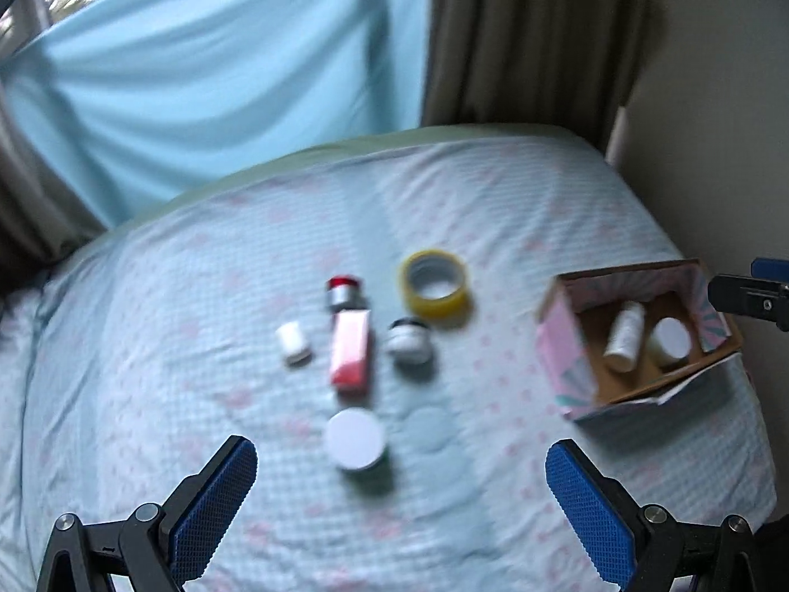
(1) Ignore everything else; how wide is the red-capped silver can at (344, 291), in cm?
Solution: Roughly 4.9cm
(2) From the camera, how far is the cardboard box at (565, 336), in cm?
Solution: Roughly 39.0cm
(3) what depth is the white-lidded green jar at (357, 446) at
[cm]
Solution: Roughly 36.7cm
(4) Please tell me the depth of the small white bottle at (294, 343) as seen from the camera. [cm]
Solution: Roughly 46.1cm
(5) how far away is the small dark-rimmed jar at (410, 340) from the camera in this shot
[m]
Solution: Roughly 0.427m
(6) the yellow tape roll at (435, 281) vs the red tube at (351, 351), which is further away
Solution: The yellow tape roll
